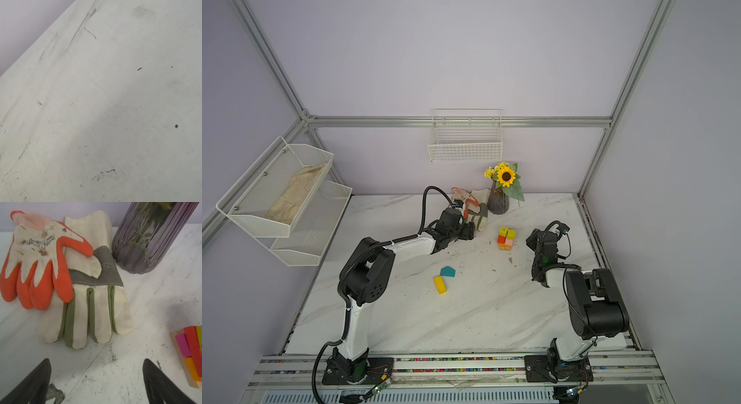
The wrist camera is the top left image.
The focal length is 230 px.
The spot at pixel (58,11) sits 40 centimetres from the camera.
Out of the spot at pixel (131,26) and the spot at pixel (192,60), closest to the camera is the spot at pixel (192,60).
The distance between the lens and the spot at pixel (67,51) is 32 centimetres.
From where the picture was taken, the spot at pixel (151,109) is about 22 centimetres away.
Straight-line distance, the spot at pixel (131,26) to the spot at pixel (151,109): 12 centimetres.
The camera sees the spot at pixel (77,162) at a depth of 22 centimetres.
